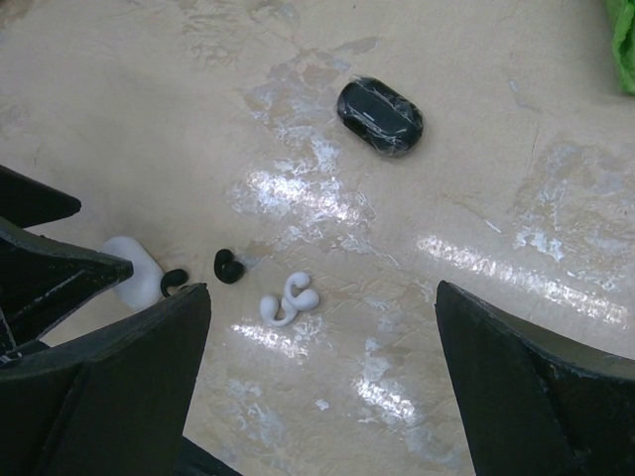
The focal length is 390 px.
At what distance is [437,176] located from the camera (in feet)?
0.884

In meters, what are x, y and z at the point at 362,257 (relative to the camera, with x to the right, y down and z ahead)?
(0.026, 0.009, 0.275)

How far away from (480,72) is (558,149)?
0.248ft

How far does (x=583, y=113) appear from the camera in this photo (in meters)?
0.250

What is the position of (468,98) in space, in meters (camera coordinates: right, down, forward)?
(0.101, -0.102, 0.272)

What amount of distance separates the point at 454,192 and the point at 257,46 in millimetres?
208

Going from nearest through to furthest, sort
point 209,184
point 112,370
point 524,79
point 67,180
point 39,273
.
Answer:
point 112,370, point 39,273, point 524,79, point 209,184, point 67,180

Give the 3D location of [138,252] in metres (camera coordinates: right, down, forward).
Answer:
(-0.154, 0.007, 0.319)

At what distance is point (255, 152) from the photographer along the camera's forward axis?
31.3 centimetres

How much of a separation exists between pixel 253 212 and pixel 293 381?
0.129 metres

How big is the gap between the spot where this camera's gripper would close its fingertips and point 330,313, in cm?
13.0

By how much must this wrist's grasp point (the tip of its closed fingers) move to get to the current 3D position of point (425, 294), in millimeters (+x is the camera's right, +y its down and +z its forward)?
(68, 15, 110)

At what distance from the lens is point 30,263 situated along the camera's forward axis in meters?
0.204

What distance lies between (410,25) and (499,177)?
0.136 metres

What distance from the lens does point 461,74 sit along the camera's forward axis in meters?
0.276

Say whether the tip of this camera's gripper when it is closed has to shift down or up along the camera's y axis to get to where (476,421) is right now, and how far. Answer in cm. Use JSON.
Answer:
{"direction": "down", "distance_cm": 3.2}

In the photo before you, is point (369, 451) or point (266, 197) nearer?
point (369, 451)

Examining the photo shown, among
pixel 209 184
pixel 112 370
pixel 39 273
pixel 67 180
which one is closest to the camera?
pixel 112 370

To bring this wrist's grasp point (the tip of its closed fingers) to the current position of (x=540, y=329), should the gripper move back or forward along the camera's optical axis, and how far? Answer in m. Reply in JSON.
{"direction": "back", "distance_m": 0.053}

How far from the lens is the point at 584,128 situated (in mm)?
248

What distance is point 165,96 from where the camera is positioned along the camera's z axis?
349 millimetres

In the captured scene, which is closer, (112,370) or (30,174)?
(112,370)

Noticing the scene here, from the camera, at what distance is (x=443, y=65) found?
0.922ft

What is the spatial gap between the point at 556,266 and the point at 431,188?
0.092 metres

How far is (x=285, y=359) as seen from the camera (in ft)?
0.916

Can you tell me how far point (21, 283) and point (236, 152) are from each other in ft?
0.566

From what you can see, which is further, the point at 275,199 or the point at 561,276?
the point at 275,199
